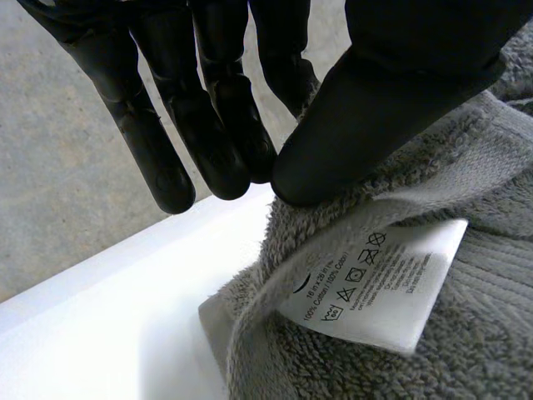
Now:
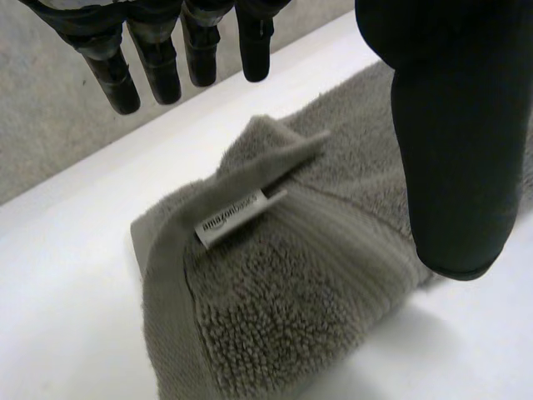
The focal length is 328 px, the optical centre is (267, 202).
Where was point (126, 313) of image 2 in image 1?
out of view
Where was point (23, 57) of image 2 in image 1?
[101, 135]
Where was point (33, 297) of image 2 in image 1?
[65, 388]
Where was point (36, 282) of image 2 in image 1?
[71, 369]
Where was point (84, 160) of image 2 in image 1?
[140, 233]
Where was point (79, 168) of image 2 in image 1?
[134, 241]
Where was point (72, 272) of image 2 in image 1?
[114, 359]
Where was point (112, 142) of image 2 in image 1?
[168, 216]
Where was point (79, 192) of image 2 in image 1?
[131, 265]
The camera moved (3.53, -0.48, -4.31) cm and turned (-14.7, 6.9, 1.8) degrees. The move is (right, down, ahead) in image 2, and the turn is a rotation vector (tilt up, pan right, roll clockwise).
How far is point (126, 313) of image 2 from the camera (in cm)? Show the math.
Same point in image 1: out of view, so can't triangulate
Estimated depth ≈ 26.9 cm
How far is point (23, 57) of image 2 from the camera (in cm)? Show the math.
Same point in image 1: (101, 135)
Lens distortion: small
Without the rotation = (101, 135) rotated by (14.7, -6.9, -1.8) degrees = (25, 38)
Disparity in y = 38 - 57 = -19 px
Pixels from centre = 38 - 202 = -164 px
Depth = (focal length * move down - pixels from centre * move ahead) / disparity = (328 * (-0.48) - (-164) * (-4.31)) / (-19) = (-157.44 - 706.84) / (-19) = -864.28 / (-19) = 45.5 cm
